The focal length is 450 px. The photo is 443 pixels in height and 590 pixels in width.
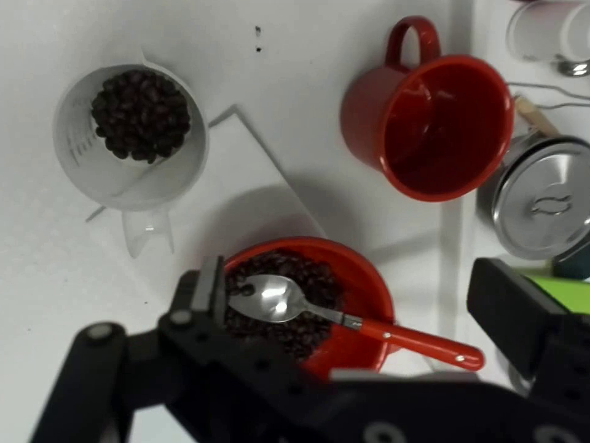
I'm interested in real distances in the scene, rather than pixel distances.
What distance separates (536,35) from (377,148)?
0.133 meters

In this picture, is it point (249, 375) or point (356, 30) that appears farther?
point (356, 30)

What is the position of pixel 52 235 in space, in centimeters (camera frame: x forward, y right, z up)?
(33.5, -18.7, -1.1)

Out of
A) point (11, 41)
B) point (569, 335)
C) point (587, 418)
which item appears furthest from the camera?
point (11, 41)

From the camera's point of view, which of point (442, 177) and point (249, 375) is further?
point (442, 177)

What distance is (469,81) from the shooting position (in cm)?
27.3

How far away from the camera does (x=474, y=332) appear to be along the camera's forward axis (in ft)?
1.387

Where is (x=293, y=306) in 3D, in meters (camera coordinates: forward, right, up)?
(0.360, -0.002, -0.068)

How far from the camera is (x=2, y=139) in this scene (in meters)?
0.304

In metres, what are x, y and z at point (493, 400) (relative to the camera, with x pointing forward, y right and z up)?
(0.095, 0.040, -0.036)

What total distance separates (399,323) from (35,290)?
315 millimetres

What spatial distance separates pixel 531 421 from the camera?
0.259 feet

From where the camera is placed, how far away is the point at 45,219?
33.0 cm

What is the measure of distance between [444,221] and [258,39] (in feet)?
0.700

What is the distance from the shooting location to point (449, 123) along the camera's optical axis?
323mm

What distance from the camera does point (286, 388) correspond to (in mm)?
87

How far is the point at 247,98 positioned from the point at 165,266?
0.149 metres

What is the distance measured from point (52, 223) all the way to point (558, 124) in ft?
1.301

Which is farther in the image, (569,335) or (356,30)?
(356,30)

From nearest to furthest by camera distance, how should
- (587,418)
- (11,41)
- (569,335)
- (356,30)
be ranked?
(587,418), (569,335), (11,41), (356,30)

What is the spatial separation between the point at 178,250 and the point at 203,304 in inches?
9.59

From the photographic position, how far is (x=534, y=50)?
1.017ft

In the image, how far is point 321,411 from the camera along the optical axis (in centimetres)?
7.9
